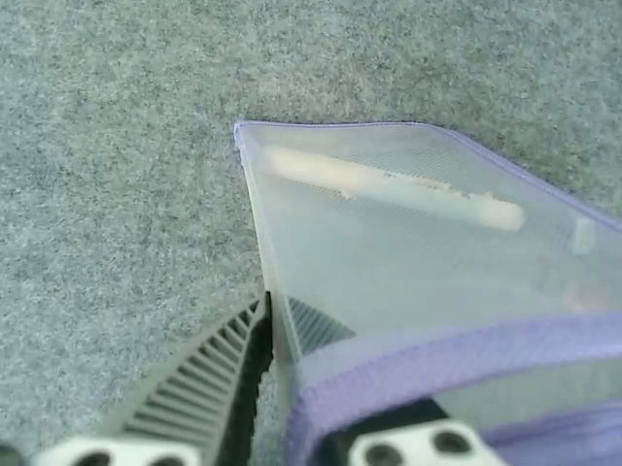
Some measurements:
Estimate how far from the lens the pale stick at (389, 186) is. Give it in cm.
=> 24.0 centimeters.
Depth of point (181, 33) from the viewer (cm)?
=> 26.3 centimeters.
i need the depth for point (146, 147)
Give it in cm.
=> 25.9 centimeters.
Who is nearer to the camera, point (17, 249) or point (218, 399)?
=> Point (218, 399).
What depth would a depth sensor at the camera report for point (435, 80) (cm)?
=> 28.0 centimeters.
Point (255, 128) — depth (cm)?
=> 26.4 centimeters.
